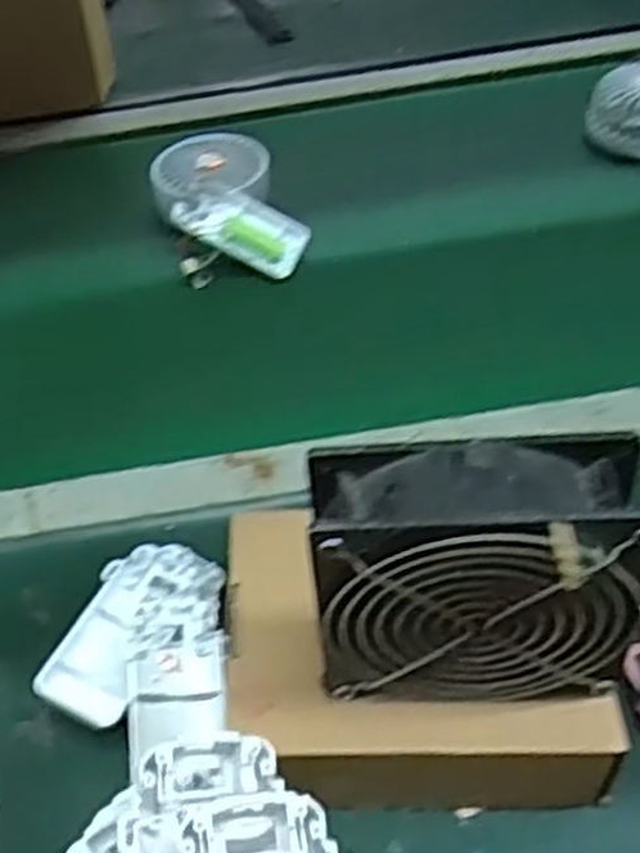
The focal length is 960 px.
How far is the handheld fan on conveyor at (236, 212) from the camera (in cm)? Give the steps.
Edge pixels: (221, 132), (277, 281)
Physical span ≈ 12.2 cm
Apparent span = √((277 - 221)² + (281 - 132)²) = 159 px
Depth = focal length · physical span / apparent span = 960 · 12.2 / 159 = 73.7 cm
